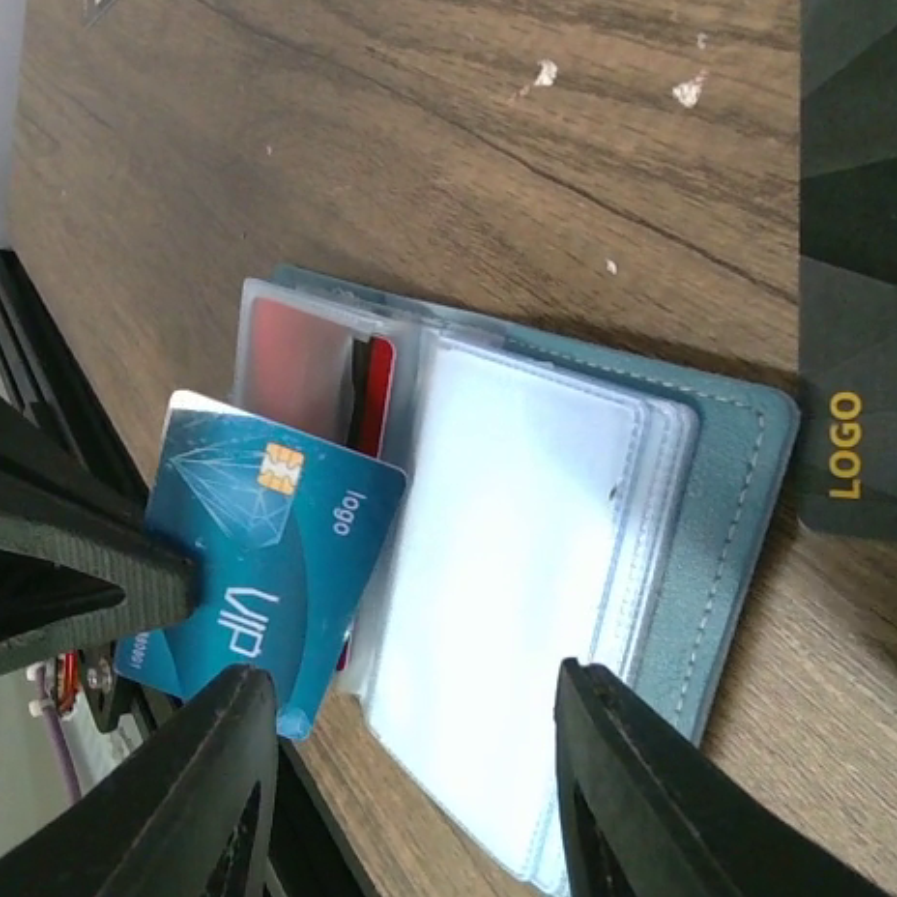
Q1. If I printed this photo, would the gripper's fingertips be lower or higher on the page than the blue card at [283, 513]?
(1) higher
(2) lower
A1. 2

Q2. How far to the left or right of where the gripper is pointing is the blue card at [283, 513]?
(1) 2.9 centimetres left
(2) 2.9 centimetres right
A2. 1

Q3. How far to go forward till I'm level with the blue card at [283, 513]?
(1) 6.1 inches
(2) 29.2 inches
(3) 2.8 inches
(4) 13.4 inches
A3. 3

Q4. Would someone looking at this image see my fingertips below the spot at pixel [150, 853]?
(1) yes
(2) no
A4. 2

